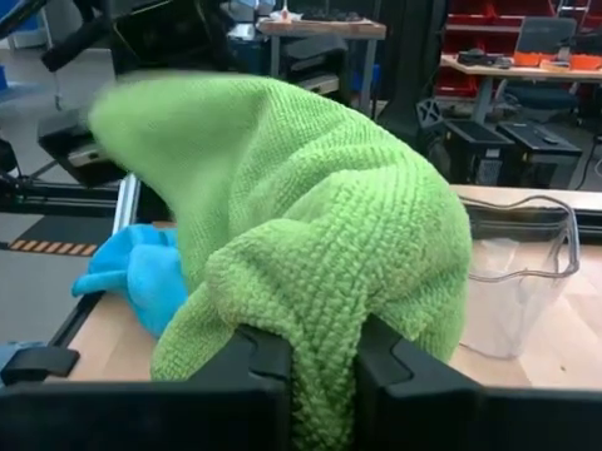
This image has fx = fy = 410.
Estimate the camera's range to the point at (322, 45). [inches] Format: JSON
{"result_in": 9.3}
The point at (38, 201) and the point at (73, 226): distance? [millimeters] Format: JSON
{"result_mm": 1786}
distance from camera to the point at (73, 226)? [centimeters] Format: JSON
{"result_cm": 212.6}
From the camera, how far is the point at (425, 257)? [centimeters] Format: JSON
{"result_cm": 9.1}
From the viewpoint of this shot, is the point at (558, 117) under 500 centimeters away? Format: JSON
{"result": true}
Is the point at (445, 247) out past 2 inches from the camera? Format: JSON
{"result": true}
